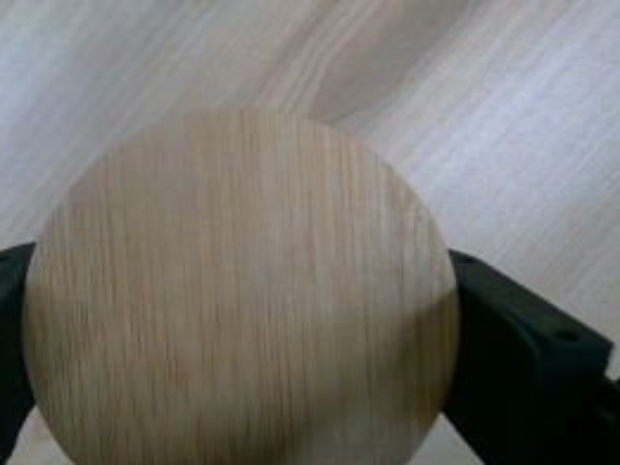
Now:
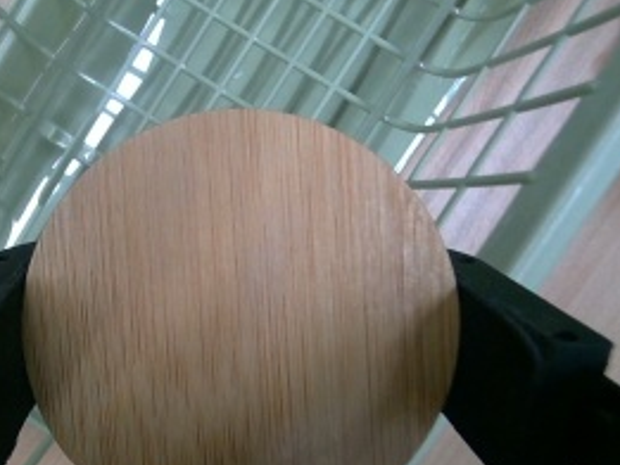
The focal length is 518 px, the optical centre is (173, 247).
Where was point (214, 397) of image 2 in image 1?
moved
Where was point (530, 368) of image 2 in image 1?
on the gripper
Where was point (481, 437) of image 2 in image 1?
on the gripper
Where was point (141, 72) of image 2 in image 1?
out of view
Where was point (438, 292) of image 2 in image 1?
moved
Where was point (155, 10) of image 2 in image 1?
out of view
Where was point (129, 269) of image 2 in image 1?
moved
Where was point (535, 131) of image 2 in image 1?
out of view
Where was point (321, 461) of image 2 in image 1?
moved
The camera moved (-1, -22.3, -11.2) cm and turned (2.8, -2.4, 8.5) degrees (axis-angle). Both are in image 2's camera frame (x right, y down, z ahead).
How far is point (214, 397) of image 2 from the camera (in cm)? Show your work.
Match in image 1: it moved, so can't triangulate
Estimated depth ≈ 7.1 cm
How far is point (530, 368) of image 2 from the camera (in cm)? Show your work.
Match in image 1: it moves with the camera, so can't triangulate
Estimated depth ≈ 6.3 cm
